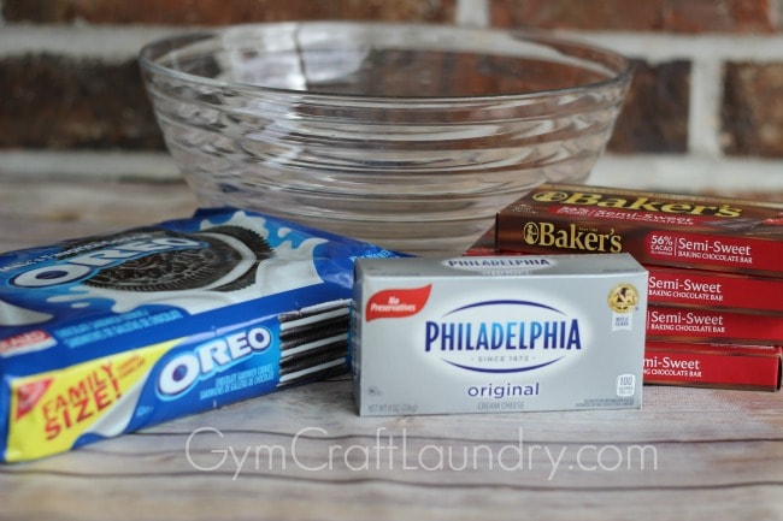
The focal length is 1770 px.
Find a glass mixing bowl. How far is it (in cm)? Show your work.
Location: (382, 123)
Edge pixels: (158, 119), (613, 123)
Apparent size = √((613 - 158)² + (123 - 119)²) = 455 px
Actual size ≈ 22.3 cm
Distance from the camera = focal length × actual size / apparent size = 1770 × 22.3 / 455 = 86.7 cm
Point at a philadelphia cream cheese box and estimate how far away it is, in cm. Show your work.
Location: (498, 333)
Edge pixels: (351, 338), (645, 329)
Apparent size = √((645 - 351)² + (338 - 329)²) = 294 px
Actual size ≈ 12.2 cm
Distance from the camera = focal length × actual size / apparent size = 1770 × 12.2 / 294 = 73.4 cm
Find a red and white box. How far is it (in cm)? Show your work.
Location: (713, 366)
Edge pixels: (645, 362), (779, 368)
Apparent size = √((779 - 645)² + (368 - 362)²) = 134 px
Actual size ≈ 5.9 cm
Distance from the camera = focal length × actual size / apparent size = 1770 × 5.9 / 134 = 77.9 cm
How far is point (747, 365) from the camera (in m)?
0.766
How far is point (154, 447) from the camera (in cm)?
70.9
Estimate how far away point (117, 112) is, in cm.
109.4
